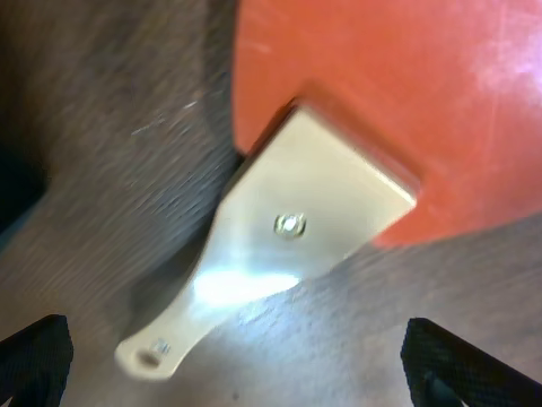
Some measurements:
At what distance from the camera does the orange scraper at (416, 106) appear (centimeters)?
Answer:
8.0
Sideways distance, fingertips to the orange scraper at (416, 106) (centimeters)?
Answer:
right 4.0
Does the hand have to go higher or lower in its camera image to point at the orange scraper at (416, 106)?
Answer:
up
